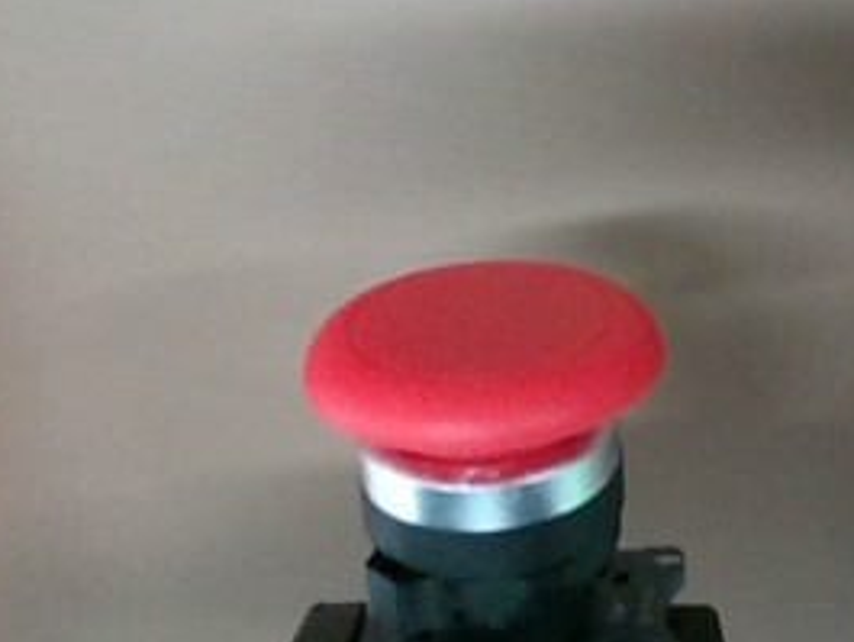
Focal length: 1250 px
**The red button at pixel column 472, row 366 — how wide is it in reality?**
1.5 inches

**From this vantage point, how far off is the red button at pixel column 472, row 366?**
5.0 inches

